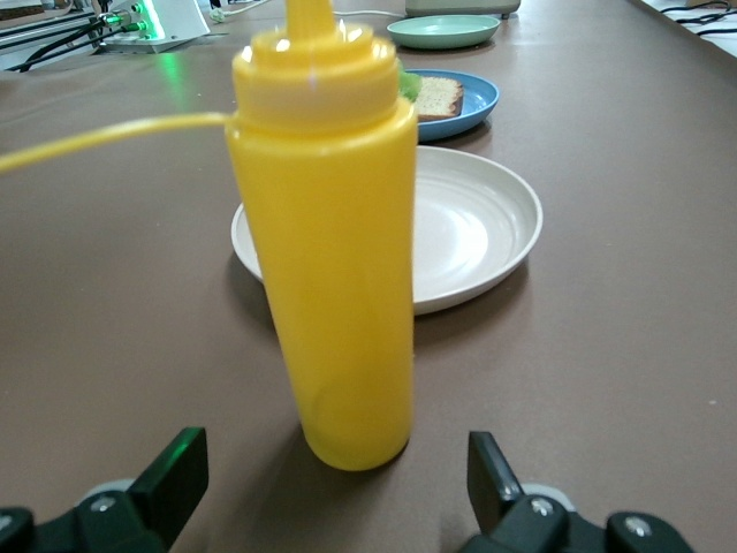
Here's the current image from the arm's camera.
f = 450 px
Compute the displacement from the fingertips to the translucent yellow squeeze bottle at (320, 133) in the end-effector frame.

0.000 m left, 0.098 m up and 0.060 m back.

